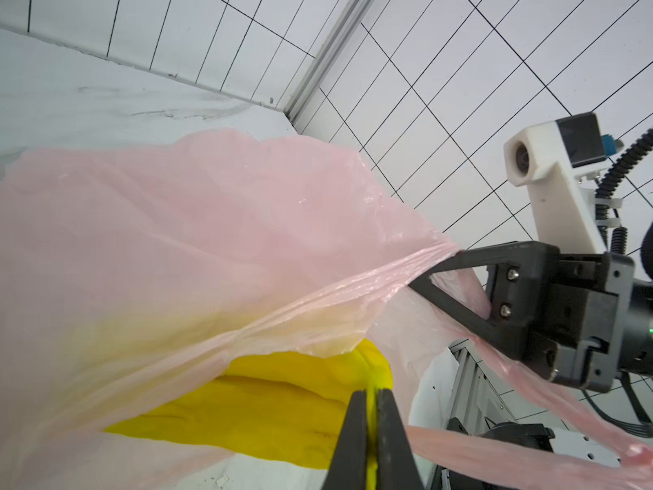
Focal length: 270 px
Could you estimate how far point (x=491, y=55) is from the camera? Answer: 48.9 cm
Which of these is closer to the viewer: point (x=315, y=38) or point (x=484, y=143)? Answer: Point (x=484, y=143)
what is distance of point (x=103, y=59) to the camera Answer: 42.6 cm
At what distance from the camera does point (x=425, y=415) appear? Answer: 41.8 cm
